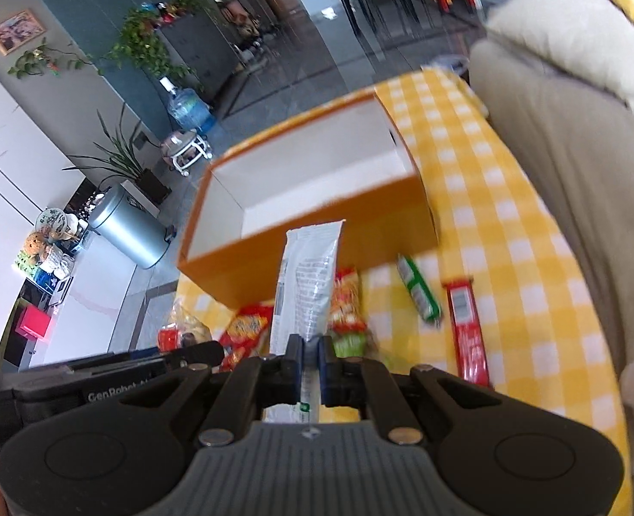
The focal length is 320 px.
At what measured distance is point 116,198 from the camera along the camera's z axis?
1.244 meters

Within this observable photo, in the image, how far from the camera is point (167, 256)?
57.12 inches

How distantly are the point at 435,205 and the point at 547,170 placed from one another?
1.034 feet

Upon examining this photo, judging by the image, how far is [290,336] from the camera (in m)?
0.132

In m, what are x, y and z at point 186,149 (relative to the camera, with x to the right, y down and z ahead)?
(-0.835, -0.699, 1.868)

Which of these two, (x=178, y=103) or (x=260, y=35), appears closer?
(x=178, y=103)

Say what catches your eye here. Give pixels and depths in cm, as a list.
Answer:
- table (510, 244): 31.5 cm
- green bar (420, 290): 31.7 cm
- red bar (469, 331): 27.2 cm
- long white packet (310, 283): 14.6 cm

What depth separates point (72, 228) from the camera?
1.347m

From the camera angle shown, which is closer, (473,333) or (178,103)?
(473,333)

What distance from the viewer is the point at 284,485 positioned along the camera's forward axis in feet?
0.138

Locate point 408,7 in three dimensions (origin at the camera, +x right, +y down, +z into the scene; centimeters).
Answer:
(84.8, -230.9, 222.1)

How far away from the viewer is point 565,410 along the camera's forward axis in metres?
0.196

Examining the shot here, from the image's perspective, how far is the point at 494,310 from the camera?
11.17 inches

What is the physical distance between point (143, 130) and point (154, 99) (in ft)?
1.197

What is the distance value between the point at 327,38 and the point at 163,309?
9.442 feet

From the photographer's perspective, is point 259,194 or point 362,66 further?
point 362,66

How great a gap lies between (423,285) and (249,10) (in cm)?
570.5

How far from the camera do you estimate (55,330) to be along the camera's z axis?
3.405 ft
